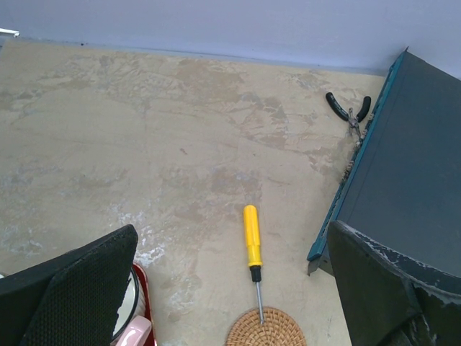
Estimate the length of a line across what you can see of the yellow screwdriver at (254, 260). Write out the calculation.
Physical size ~ 14.6 cm
Edges: (248, 205), (262, 323)
Size in the image = sqrt((262 - 248)**2 + (323 - 205)**2) = 119 px
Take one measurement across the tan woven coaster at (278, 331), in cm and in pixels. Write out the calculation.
Physical size ~ 7.9 cm
Edges: (233, 326), (297, 326)
Size in the image = 297 - 233 = 64 px
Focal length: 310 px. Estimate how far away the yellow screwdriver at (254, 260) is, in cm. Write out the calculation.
Depth = focal length * physical size / size in the image = 310 * 14.6 / 119 = 38.0 cm
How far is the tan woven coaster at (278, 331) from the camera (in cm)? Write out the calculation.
Depth = focal length * physical size / size in the image = 310 * 7.9 / 64 = 38.3 cm
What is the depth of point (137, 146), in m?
0.443
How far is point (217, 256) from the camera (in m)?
0.395
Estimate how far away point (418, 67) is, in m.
0.562
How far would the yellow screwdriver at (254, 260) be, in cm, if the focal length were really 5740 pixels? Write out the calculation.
Depth = focal length * physical size / size in the image = 5740 * 14.6 / 119 = 704.2 cm
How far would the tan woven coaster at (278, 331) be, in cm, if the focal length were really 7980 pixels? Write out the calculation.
Depth = focal length * physical size / size in the image = 7980 * 7.9 / 64 = 985.0 cm
